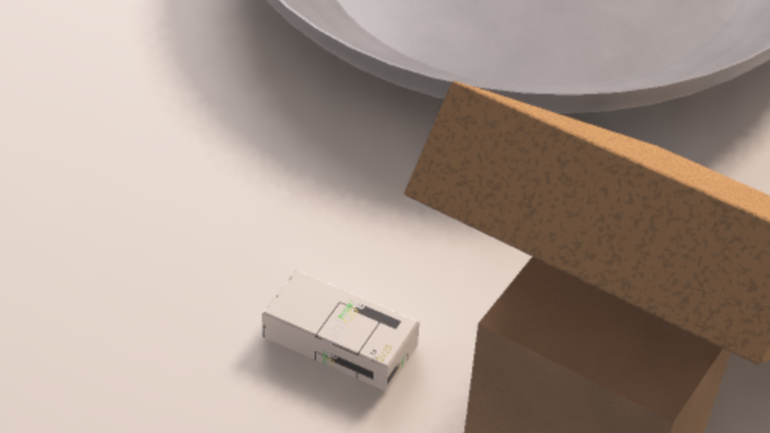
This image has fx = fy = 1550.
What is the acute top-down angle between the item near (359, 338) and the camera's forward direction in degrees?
64 deg
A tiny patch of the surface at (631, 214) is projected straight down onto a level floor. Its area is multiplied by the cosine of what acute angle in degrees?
47 deg
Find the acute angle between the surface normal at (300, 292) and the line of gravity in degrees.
0 deg
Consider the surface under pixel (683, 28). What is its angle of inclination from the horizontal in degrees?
0 deg
